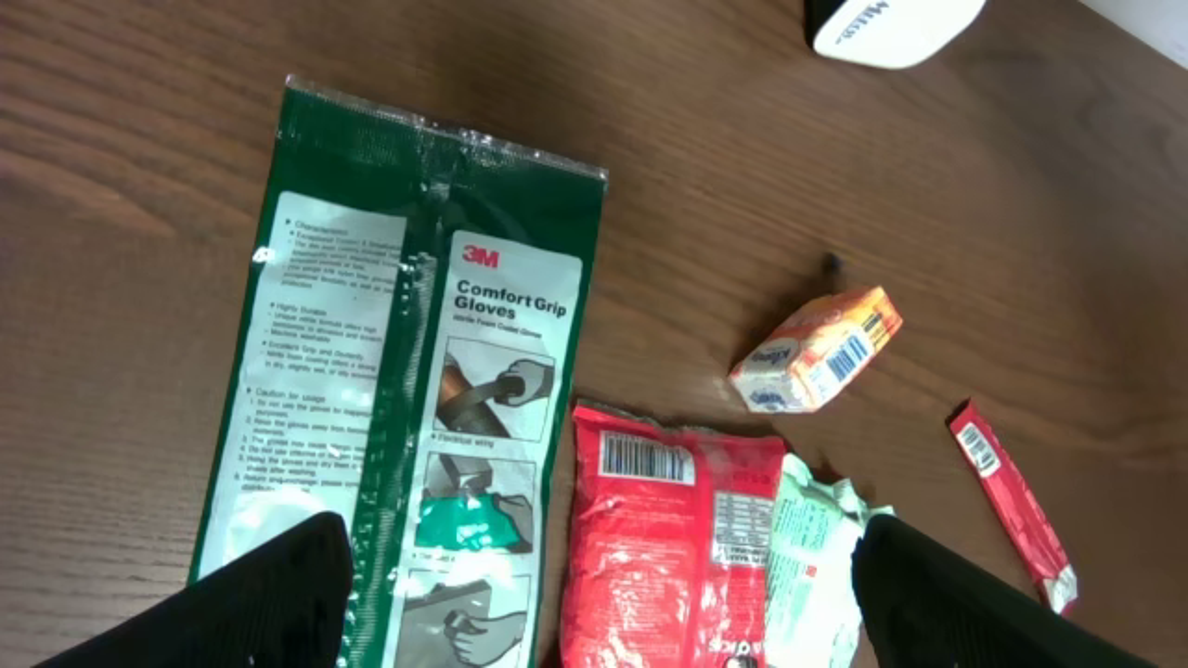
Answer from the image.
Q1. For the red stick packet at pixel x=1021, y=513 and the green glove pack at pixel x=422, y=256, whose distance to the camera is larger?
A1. That's the red stick packet.

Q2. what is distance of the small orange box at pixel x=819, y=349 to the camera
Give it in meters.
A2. 0.277 m from the camera.

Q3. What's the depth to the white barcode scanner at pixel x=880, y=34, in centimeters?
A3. 34.3 cm, roughly.

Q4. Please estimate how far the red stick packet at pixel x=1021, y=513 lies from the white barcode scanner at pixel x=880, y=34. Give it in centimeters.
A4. I'd say 30.8 cm.

